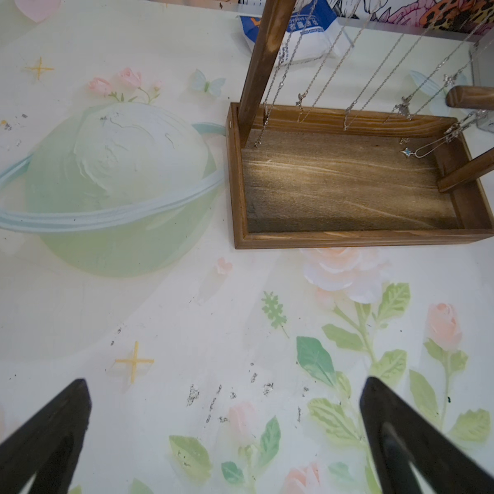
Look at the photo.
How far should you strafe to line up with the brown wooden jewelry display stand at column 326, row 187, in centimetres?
right 11.9
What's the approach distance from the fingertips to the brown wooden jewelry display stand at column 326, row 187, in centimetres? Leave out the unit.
26.5
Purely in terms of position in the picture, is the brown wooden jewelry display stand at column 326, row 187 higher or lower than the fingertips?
higher
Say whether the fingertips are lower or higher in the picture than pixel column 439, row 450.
higher
